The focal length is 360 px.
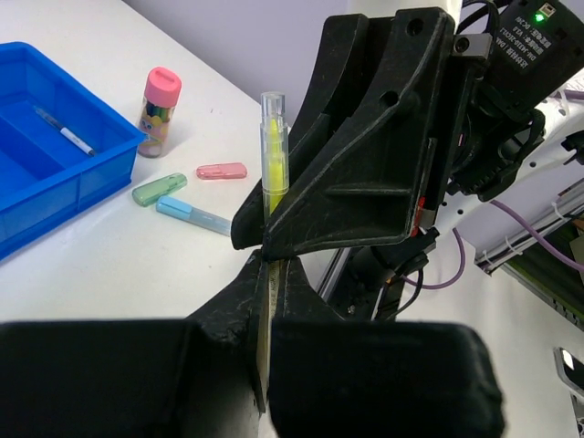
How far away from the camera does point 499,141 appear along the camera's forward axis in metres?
0.26

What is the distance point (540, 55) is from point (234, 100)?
1.991 ft

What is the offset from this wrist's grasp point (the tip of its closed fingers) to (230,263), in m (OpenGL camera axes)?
(-0.077, -0.038, -0.334)

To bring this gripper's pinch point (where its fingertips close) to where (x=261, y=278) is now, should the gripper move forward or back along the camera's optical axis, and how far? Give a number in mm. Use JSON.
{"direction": "back", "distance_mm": 38}

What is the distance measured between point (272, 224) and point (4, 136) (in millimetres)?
432

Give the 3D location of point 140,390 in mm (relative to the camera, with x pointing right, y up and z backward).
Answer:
(-13, -14, -30)

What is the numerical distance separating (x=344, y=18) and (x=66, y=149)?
435 mm

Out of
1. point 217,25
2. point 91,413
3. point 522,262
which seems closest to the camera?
point 91,413

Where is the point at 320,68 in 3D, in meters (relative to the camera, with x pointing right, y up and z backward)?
(0.014, 0.074, -0.171)

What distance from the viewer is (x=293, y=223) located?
13.2 centimetres

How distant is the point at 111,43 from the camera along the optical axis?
2.124ft

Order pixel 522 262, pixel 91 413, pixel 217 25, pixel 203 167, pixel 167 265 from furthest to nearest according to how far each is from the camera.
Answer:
pixel 522 262
pixel 217 25
pixel 203 167
pixel 167 265
pixel 91 413

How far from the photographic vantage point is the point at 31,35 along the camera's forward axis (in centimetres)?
56.5

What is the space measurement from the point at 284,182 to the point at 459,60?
99 millimetres

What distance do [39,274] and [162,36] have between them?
58.0cm

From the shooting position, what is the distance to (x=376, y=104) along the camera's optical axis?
5.74 inches

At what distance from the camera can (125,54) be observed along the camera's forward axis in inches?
25.55

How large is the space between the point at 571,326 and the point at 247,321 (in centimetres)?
101.2

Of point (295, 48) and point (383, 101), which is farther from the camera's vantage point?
point (295, 48)

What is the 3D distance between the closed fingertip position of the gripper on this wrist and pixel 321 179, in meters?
0.04

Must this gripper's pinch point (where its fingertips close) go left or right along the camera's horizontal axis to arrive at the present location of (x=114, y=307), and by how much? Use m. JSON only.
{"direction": "left", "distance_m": 0.183}

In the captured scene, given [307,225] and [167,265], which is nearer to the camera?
[307,225]

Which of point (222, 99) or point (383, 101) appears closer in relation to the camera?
point (383, 101)

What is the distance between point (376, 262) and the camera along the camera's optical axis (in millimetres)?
522

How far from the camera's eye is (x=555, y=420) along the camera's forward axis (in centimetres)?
59.9

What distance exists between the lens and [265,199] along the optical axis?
0.14 metres

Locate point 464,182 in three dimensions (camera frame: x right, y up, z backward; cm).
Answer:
(13.7, 3.2, -28.3)
